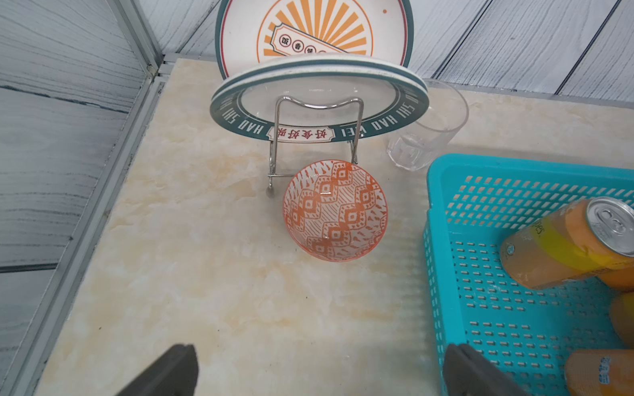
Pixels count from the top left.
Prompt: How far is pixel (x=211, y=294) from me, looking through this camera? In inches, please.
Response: 11.7 inches

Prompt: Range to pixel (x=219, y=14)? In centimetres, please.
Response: 23.7 centimetres

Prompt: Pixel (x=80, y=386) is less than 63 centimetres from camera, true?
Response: yep

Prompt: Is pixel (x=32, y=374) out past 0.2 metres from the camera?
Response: yep

